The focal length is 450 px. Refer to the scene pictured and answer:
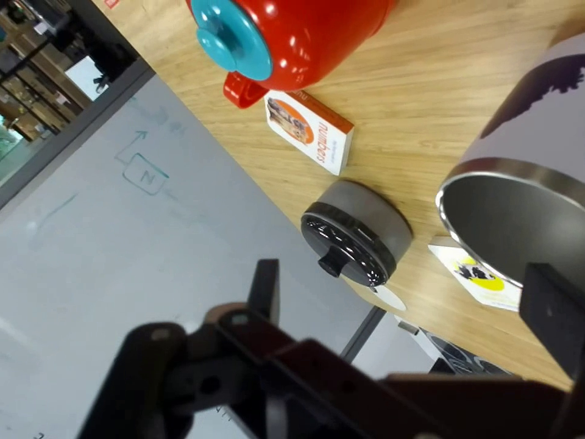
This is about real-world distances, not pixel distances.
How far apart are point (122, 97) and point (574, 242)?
118.6 cm

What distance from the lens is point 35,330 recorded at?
1133mm

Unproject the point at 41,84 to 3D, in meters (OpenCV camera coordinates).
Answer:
(-2.534, -1.367, 4.704)

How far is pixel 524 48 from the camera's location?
231 millimetres

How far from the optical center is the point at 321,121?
420 millimetres

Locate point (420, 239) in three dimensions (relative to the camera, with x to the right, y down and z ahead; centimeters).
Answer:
(15.1, 2.3, 51.7)

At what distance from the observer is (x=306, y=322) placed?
142.1cm

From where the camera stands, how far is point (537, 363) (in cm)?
58.4

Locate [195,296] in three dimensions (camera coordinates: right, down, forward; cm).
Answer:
(-27.2, 21.7, 127.7)

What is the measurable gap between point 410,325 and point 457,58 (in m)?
0.941

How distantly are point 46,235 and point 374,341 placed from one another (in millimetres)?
1002

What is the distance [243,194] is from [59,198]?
1.528ft

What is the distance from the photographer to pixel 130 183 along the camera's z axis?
1198mm

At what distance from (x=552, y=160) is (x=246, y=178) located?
1186mm

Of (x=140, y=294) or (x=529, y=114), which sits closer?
(x=529, y=114)

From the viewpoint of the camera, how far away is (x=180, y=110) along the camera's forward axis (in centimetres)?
123.8

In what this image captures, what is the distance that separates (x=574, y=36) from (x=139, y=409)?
23.2 cm

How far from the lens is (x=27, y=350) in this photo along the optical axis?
113.1 centimetres

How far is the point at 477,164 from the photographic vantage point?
7.06 inches

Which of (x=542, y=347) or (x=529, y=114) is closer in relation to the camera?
(x=529, y=114)

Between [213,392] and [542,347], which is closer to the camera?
[213,392]

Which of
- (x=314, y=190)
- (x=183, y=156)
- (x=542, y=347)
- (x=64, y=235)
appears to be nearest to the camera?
(x=542, y=347)

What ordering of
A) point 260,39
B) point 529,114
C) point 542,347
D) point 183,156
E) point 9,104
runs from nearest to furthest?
1. point 529,114
2. point 260,39
3. point 542,347
4. point 183,156
5. point 9,104
